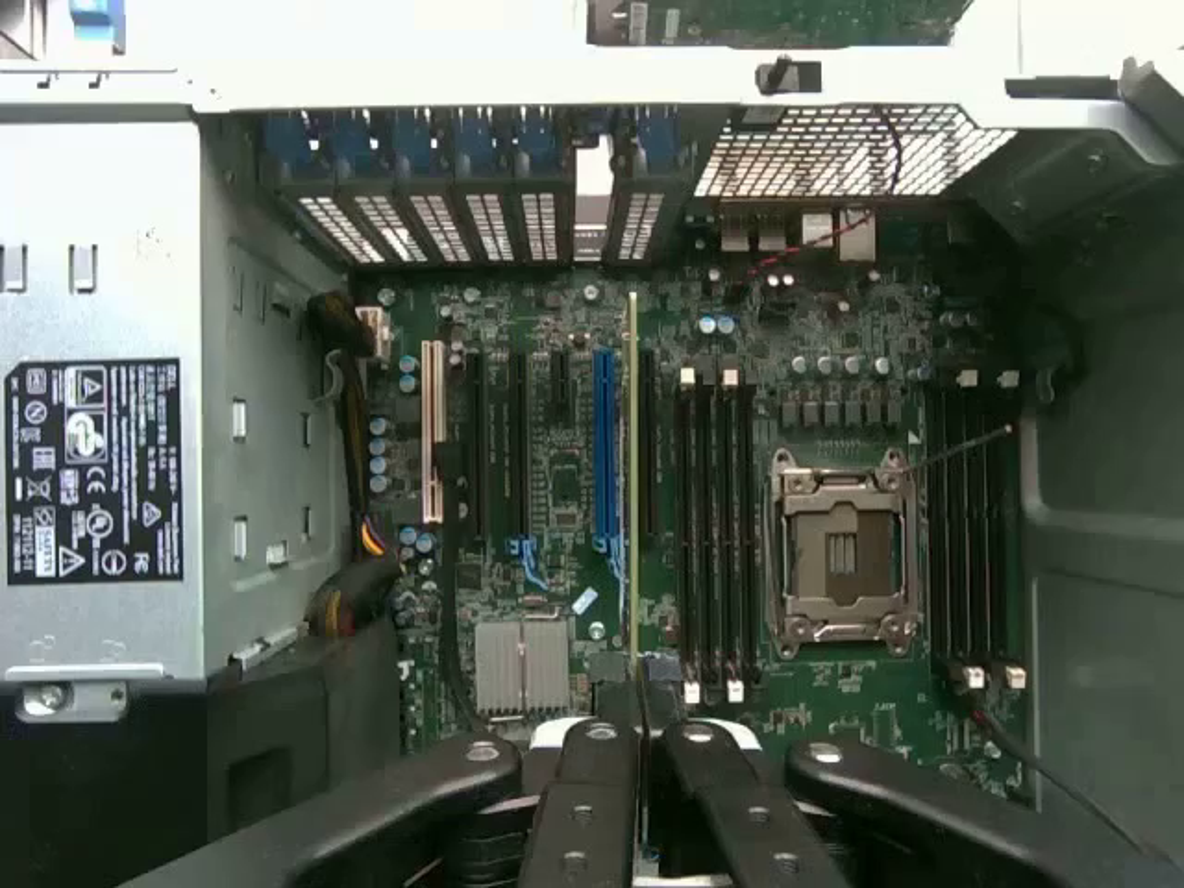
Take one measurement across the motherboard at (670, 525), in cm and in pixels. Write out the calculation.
Actual size ≈ 31.0 cm
Endpoints: (390, 542), (1017, 506)
Size in the image = √((1017 - 390)² + (542 - 506)²) = 628 px
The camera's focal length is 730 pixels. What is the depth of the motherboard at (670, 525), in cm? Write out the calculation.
Depth = focal length · actual size / size in the image = 730 · 31.0 / 628 = 36.0 cm
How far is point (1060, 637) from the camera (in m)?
0.339
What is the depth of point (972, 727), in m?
0.358
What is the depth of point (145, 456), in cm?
20.9
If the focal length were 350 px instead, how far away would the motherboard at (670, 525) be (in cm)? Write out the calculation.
Depth = focal length · actual size / size in the image = 350 · 31.0 / 628 = 17.3 cm
